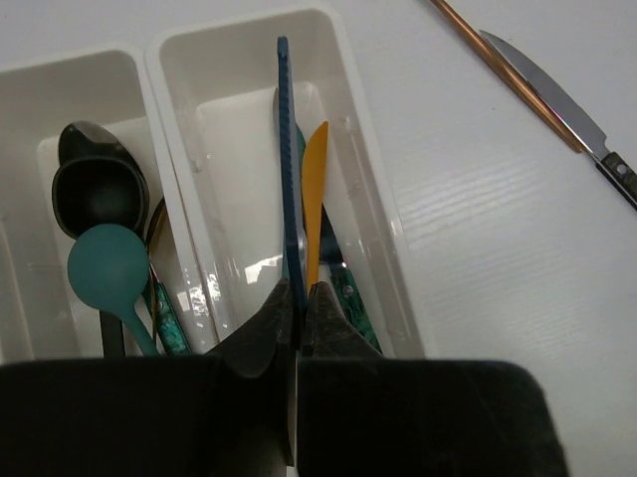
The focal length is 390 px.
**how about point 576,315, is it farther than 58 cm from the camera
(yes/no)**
No

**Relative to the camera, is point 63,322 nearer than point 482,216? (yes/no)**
Yes

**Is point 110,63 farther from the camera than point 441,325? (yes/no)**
No

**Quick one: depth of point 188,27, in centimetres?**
18.5 cm

